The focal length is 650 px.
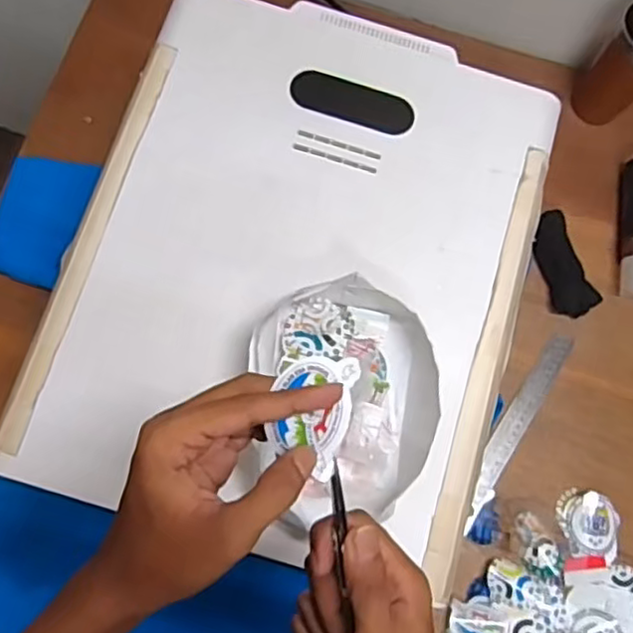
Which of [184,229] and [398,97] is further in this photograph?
[398,97]

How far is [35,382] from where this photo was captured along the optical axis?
0.54m

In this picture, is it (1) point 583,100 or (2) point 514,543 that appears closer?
(2) point 514,543

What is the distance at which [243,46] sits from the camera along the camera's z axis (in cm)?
63.8

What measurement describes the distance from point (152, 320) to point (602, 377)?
0.52 metres

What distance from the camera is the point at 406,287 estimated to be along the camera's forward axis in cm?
59.2

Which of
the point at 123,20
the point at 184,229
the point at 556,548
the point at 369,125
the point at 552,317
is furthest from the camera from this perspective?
the point at 123,20

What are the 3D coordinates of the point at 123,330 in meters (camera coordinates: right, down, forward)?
(-0.165, 0.012, 0.555)

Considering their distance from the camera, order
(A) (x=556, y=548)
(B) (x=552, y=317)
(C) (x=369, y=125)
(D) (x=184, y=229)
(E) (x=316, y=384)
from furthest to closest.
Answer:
(B) (x=552, y=317) > (A) (x=556, y=548) > (C) (x=369, y=125) > (D) (x=184, y=229) > (E) (x=316, y=384)

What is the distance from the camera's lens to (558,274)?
784 millimetres

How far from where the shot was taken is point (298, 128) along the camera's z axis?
62.3 centimetres

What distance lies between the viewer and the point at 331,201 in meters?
0.61

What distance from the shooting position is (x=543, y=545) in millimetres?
698

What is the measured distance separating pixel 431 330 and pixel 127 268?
10.78 inches

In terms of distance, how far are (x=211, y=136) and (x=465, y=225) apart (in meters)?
0.25

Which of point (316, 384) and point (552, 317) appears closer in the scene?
point (316, 384)

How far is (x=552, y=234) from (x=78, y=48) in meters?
0.63

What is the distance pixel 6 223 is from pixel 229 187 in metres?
0.29

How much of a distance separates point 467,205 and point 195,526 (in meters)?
0.42

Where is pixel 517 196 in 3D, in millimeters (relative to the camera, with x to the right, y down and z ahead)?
(191, -114, 625)

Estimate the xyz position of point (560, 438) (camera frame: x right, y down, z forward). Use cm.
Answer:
(27.9, 13.9, 74.5)

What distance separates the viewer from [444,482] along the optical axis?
55.7 cm

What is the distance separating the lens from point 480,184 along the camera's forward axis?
62.4 cm
